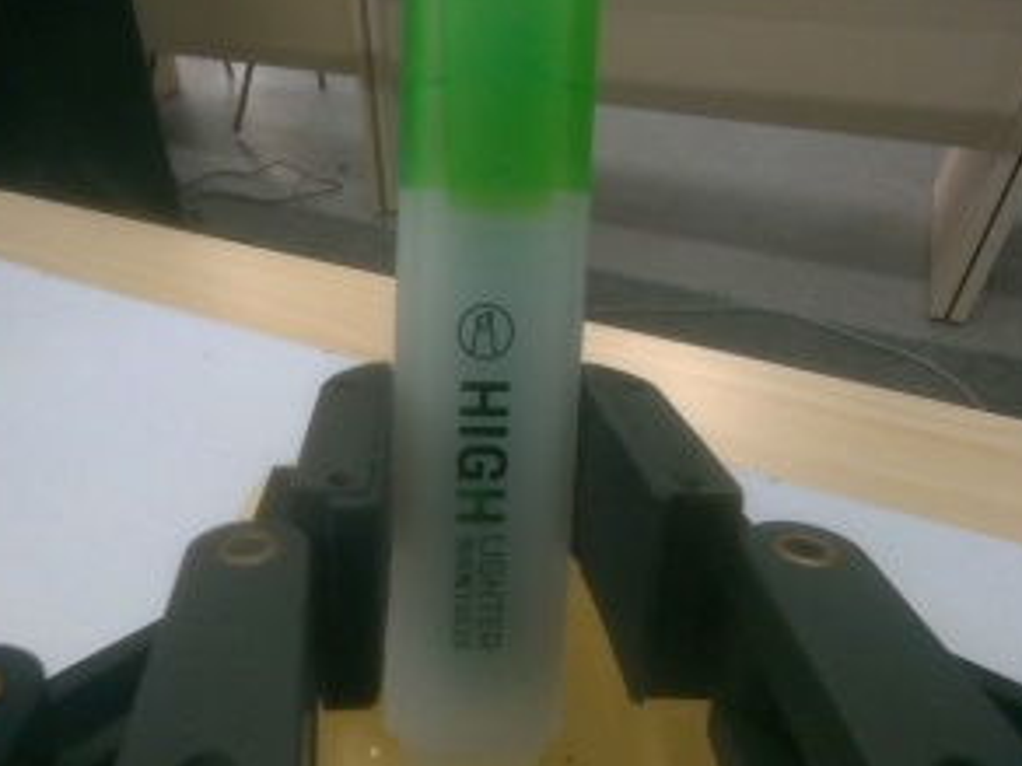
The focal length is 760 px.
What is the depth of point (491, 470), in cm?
9.0
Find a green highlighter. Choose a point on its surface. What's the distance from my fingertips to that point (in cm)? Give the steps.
Where the fingertips would meet: pixel (472, 418), depth ≈ 11.2 cm
Green highlighter: pixel (502, 8), depth ≈ 8.1 cm
Forward = object depth - fingertip depth = 8.1 - 11.2 = -3.1 cm
Right of the fingertips ≈ 0.1 cm
Down from the fingertips ≈ -4.5 cm
Straight-line distance = √(forward² + right² + down²) = √((-3.1)² + 0.1² + (-4.5)²) = 5.5 cm
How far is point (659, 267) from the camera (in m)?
1.664
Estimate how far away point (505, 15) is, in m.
0.081
